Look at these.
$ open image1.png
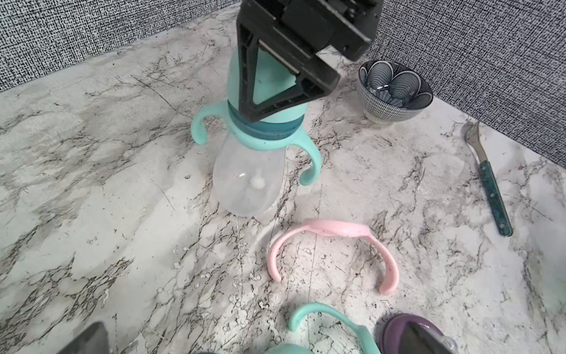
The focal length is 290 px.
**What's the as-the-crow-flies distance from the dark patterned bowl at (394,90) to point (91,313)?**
49.9 cm

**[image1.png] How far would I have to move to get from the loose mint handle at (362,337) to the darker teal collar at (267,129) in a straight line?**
17.9 cm

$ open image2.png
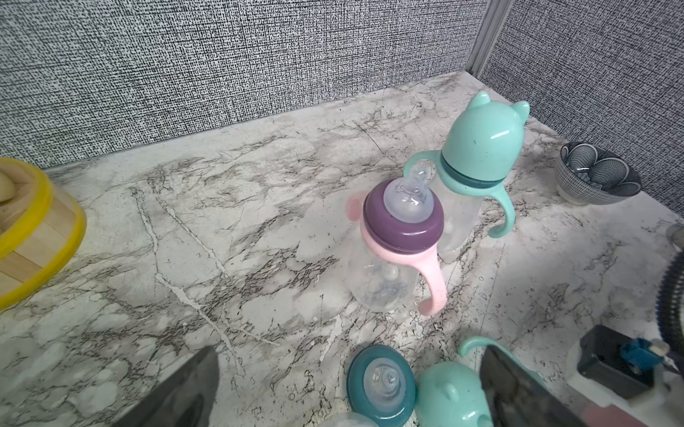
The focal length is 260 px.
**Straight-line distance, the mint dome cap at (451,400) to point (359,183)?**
27.2 cm

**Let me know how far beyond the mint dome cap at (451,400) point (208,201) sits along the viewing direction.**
14.9 cm

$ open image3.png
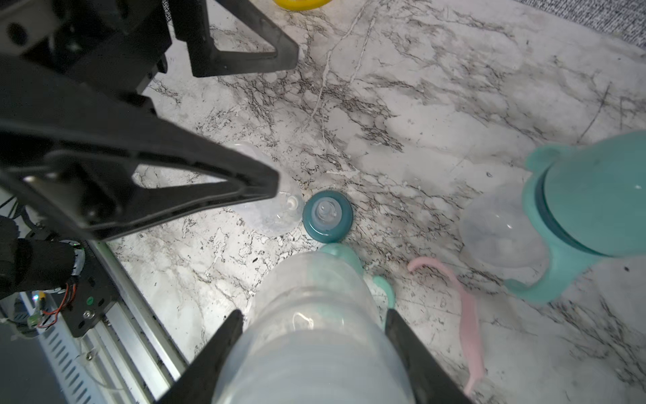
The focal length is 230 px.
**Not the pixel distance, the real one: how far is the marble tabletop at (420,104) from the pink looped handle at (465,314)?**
27.3 cm

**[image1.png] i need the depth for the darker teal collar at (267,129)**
23.3 cm

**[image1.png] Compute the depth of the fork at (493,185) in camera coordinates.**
44.3 cm

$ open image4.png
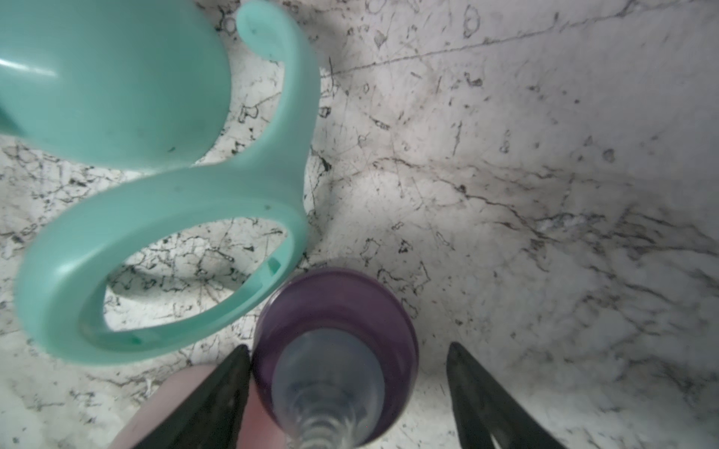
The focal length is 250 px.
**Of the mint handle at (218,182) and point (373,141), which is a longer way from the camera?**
point (373,141)

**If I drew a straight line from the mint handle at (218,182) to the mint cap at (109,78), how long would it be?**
4.3 cm

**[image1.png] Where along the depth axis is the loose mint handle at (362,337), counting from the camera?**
25.4 cm

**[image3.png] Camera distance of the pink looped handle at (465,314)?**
26.0 cm

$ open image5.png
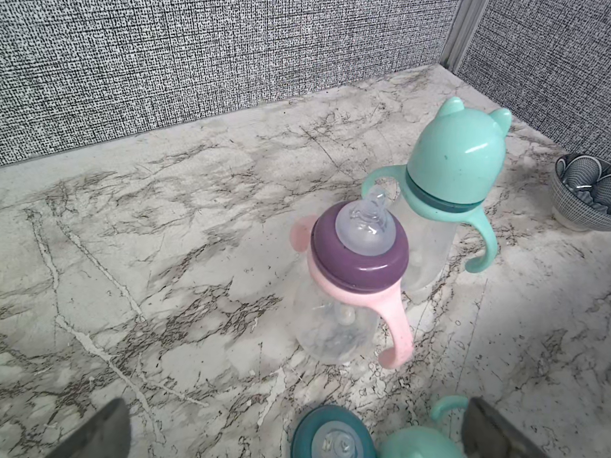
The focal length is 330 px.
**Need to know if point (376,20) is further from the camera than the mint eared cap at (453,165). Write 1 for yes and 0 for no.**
1

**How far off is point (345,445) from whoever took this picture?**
24.5 cm

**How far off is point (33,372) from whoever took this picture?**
26.4 cm

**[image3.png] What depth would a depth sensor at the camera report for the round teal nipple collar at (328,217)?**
28.7 cm

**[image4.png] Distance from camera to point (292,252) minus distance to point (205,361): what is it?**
-2.7 cm

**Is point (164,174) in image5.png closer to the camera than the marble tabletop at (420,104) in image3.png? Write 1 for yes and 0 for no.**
0

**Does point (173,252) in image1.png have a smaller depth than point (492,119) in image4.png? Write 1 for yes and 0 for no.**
0

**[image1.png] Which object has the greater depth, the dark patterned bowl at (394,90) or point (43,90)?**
the dark patterned bowl at (394,90)

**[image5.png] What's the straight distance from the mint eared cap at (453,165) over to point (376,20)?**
46.4 cm

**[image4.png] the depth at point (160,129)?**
8.0 cm

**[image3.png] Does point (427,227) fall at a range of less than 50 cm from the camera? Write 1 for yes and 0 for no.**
1

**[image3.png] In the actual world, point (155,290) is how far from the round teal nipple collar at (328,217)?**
26.3 cm

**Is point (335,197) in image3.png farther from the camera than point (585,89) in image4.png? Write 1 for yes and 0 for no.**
1

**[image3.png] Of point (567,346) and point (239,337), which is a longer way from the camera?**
point (567,346)

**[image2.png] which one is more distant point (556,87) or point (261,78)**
point (556,87)

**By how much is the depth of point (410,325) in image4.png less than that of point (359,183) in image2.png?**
30.0 cm

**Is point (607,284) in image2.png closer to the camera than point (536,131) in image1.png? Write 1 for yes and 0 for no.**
1

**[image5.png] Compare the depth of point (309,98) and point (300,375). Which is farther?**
point (309,98)

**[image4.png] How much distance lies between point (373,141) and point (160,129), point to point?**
7.4 cm

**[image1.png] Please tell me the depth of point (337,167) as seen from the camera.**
40.5 cm

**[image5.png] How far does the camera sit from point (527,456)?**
7.4 cm

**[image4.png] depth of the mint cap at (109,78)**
6.5 cm

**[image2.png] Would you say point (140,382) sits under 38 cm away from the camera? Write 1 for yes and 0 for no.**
1

